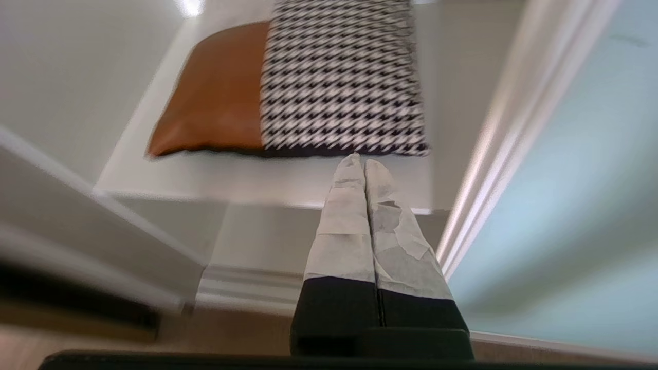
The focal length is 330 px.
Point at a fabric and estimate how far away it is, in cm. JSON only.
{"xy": [341, 108], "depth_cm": 46.7}
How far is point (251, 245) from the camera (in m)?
1.033
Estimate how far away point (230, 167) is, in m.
0.558
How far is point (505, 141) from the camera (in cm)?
19.4
